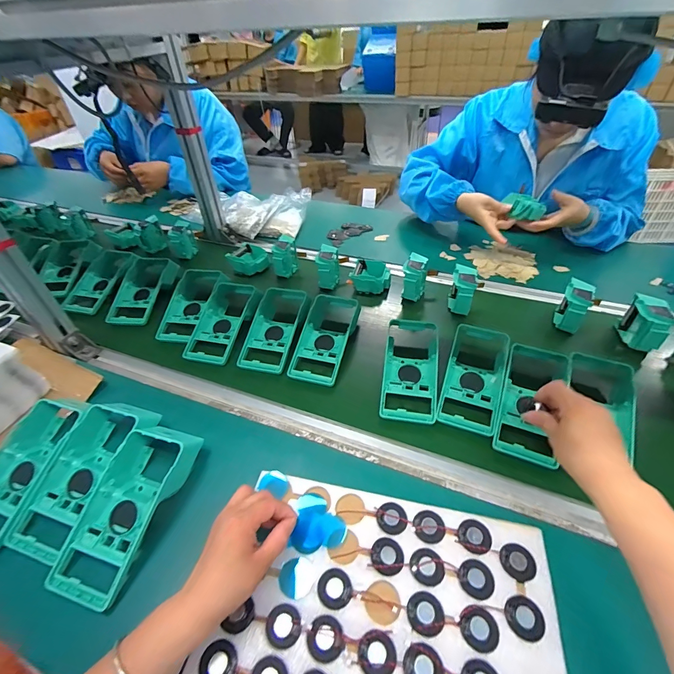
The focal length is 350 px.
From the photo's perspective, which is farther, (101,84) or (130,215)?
(130,215)

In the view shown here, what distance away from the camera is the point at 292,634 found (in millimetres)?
332

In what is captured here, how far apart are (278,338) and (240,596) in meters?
0.395

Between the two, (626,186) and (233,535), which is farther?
(626,186)

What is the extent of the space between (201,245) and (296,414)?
630 mm

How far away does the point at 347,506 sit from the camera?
413 mm

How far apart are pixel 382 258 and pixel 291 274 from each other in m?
0.228

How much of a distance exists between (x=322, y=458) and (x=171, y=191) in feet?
3.528

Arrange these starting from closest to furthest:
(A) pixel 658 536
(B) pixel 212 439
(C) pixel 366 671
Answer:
(A) pixel 658 536
(C) pixel 366 671
(B) pixel 212 439

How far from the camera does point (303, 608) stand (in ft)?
1.130

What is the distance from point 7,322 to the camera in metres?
0.662

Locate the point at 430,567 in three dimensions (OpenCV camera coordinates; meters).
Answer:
(0.097, 0.238, 0.365)

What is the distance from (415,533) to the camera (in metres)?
0.389

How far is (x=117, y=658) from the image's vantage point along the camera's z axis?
0.971ft

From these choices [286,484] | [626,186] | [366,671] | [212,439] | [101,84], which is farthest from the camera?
[101,84]

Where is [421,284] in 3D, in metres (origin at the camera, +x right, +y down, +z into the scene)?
(0.171, -0.107, 0.717)

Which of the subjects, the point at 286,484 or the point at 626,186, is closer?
the point at 286,484

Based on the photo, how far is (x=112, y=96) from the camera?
106.7 centimetres

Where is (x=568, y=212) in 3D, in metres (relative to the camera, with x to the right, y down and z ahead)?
(0.491, -0.264, 0.751)

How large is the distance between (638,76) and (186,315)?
91.3 centimetres

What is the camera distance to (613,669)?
319 millimetres

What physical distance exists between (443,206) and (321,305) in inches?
15.88

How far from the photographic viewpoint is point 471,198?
0.772 m
